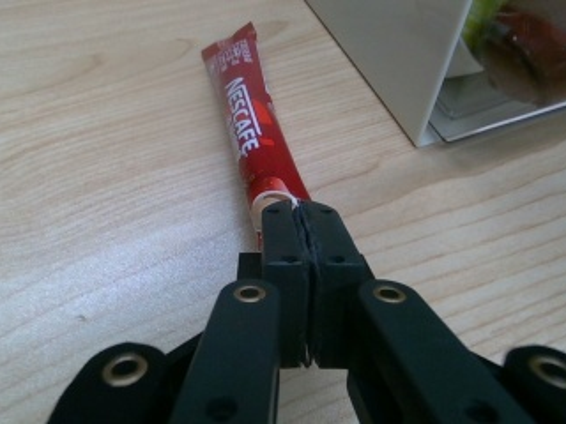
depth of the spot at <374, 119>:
6.8 in
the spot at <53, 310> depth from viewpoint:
4.6 in
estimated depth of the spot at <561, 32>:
4.7 in
